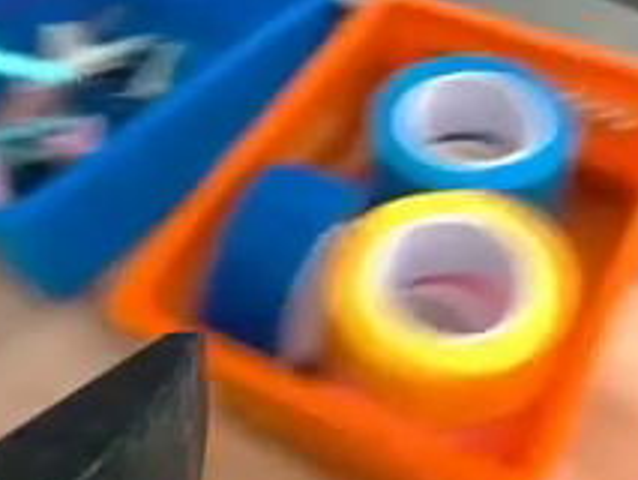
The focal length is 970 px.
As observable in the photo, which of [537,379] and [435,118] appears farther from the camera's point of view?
[435,118]

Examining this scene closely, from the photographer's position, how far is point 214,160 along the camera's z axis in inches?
13.36

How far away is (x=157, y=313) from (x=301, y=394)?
0.04 meters

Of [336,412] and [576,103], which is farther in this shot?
[576,103]

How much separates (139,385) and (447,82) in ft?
0.76

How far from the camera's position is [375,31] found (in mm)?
326

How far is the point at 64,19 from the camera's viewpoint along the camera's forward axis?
383 mm

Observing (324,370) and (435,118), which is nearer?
(324,370)

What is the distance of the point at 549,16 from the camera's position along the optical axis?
5.822 feet

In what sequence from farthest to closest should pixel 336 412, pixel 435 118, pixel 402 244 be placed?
pixel 435 118
pixel 402 244
pixel 336 412

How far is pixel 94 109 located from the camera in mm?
347

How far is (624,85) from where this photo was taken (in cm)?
29.8

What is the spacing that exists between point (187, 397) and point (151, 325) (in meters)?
0.15

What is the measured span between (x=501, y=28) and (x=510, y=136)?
1.64 inches

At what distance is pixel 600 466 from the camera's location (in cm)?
27.5

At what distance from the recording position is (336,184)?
26.5 cm

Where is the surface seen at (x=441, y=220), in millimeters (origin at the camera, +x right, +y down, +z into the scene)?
(34, -5, 267)

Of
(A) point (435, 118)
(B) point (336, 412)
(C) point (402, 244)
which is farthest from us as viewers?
(A) point (435, 118)

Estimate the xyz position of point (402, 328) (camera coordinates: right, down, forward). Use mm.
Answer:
(21, 22, 244)

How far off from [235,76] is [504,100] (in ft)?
0.28

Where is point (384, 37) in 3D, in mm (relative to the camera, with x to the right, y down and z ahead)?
(23, -69, 329)

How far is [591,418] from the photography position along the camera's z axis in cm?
28.5
